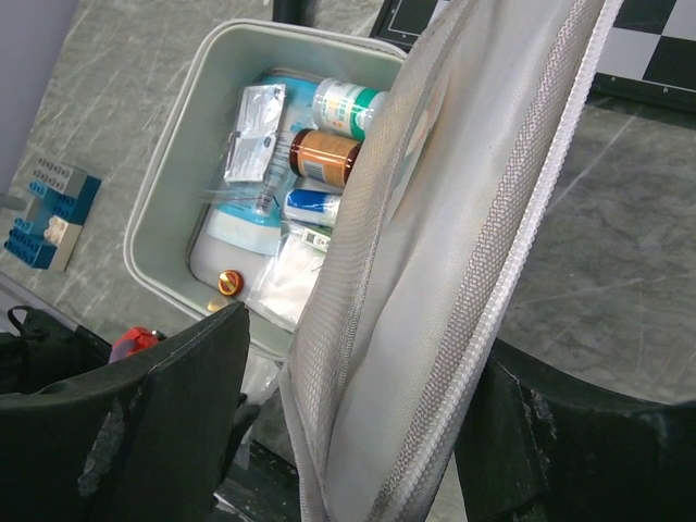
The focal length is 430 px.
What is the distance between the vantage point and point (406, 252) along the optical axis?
0.409 feet

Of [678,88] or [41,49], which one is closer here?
[678,88]

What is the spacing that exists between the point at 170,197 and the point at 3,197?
247mm

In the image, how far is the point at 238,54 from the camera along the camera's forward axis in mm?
407

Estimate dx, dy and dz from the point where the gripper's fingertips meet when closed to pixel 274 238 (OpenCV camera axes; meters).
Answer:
(-0.074, -0.038, 0.265)

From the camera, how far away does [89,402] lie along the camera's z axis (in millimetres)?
63

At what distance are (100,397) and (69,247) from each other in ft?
1.870

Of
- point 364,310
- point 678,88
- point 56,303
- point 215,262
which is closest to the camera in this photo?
point 364,310

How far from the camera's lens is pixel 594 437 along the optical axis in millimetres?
47

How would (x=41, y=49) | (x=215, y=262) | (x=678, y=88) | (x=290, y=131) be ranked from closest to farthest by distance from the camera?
(x=678, y=88) → (x=290, y=131) → (x=215, y=262) → (x=41, y=49)

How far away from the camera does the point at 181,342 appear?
10.4 cm

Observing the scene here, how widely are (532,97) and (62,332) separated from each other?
1.914 feet

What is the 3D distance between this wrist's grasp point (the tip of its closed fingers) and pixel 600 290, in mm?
258

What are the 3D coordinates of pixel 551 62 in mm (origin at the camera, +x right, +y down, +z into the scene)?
(46, -46, 100)

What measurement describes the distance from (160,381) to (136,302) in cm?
46.3

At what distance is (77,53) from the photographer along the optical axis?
23.13 inches

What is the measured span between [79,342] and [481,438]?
0.548 meters

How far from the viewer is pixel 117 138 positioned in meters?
0.536

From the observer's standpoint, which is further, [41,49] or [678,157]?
[41,49]

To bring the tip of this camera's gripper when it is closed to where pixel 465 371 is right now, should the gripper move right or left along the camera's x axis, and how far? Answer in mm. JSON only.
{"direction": "right", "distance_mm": 29}

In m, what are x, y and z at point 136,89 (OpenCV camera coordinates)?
(-0.278, -0.214, 0.535)

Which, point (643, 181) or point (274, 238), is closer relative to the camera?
point (643, 181)

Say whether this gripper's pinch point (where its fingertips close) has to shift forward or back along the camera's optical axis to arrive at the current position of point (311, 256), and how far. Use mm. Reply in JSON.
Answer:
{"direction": "forward", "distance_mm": 243}

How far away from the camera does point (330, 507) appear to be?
0.354ft

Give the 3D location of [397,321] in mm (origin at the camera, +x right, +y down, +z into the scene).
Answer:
(11, 17, 115)

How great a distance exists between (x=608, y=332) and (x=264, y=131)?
0.343 meters

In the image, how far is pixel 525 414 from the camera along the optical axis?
6.7 cm
